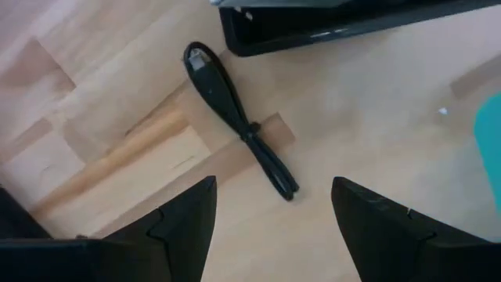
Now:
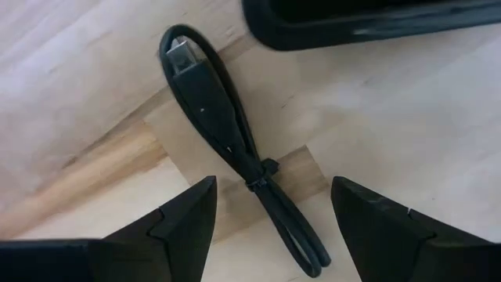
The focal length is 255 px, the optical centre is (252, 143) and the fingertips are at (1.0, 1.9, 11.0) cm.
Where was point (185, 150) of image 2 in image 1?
[201, 119]
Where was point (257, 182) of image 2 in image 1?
[247, 137]
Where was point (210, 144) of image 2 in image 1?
[217, 113]
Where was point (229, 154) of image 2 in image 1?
[229, 120]
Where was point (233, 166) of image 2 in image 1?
[232, 126]
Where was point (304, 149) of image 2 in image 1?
[277, 114]
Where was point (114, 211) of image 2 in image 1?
[156, 164]
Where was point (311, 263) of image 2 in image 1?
[287, 191]
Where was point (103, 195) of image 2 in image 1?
[149, 153]
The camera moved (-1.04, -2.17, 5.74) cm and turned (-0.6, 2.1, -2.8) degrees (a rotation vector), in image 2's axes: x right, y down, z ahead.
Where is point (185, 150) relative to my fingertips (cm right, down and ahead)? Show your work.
In image 1: (201, 119)
Lens distortion: small
Corrected for the turn = (201, 119) rotated by (0.6, -2.1, 2.8) degrees = (192, 113)
Parallax in y = 113 - 150 = -37 px
Pixels from centre = 113 - 143 = -30 px
Depth = (focal length * move down - pixels from centre * move ahead) / parallax = (255 * (-2.17) - (-30) * 5.74) / (-37) = (-553.35 - (-172.2)) / (-37) = -381.15 / (-37) = 10.3 cm
Right of the camera = (x - centre x) * depth / focal length = (185 - 252) * 10.3 / 255 = -2.7 cm
Down from the camera = (y - centre y) * depth / focal length = (150 - 143) * 10.3 / 255 = 0.3 cm
From the fingertips = (right, down, depth) - fingertips = (-2.7, 0.3, 10.3) - (1.0, 1.9, 11.0) = (-3.7, -1.6, -0.7) cm
Between the fingers? maybe
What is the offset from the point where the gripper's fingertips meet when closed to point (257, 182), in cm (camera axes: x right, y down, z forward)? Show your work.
In image 1: (247, 137)
Lens distortion: small
Corrected for the turn = (247, 137) rotated by (0.6, -2.1, 2.8) degrees = (238, 134)
Parallax in y = 134 - 182 = -48 px
Pixels from centre = 134 - 143 = -9 px
Depth = (focal length * move down - pixels from centre * move ahead) / parallax = (255 * (-2.17) - (-9) * 5.74) / (-48) = (-553.35 - (-51.66)) / (-48) = -501.69 / (-48) = 10.5 cm
Right of the camera = (x - centre x) * depth / focal length = (257 - 252) * 10.5 / 255 = 0.2 cm
Down from the camera = (y - centre y) * depth / focal length = (182 - 143) * 10.5 / 255 = 1.6 cm
From the fingertips = (right, down, depth) - fingertips = (0.2, 1.6, 10.5) - (1.0, 1.9, 11.0) = (-0.8, -0.3, -0.5) cm
Between the fingers? yes
